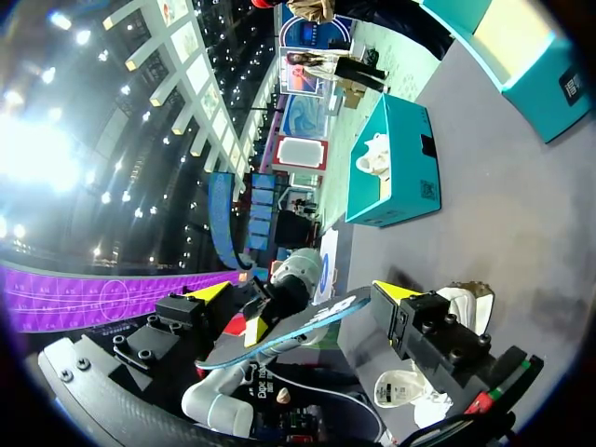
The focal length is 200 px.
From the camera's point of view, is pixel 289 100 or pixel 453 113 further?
pixel 289 100

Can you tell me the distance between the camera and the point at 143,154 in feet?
14.292

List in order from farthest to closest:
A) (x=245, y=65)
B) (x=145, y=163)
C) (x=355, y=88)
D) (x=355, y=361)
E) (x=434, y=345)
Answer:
(x=245, y=65) → (x=145, y=163) → (x=355, y=88) → (x=355, y=361) → (x=434, y=345)

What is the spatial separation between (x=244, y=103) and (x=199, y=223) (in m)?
5.494

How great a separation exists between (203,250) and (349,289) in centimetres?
812.0

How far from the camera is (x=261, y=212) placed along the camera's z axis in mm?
7747

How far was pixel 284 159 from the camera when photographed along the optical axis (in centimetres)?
770.1

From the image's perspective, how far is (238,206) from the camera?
7.722m

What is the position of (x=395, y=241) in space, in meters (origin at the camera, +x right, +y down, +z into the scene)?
(0.299, 0.089, 0.582)

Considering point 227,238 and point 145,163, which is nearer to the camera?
point 145,163

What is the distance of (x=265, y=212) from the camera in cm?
776.2

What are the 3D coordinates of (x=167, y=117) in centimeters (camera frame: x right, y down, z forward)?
(-446.6, -318.2, 482.7)

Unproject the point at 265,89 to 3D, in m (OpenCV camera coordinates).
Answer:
(-1.640, -5.595, 7.539)

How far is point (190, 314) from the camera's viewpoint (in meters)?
0.061

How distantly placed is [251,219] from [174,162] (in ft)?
12.301

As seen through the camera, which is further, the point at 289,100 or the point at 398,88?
the point at 289,100

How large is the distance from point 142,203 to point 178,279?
130.37 inches

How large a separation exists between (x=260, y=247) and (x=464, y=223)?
25.371 feet

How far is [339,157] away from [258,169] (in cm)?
383.1

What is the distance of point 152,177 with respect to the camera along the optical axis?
4910mm

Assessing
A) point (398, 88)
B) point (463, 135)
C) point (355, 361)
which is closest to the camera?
point (463, 135)

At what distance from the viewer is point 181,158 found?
5930 mm

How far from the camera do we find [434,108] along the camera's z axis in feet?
1.246
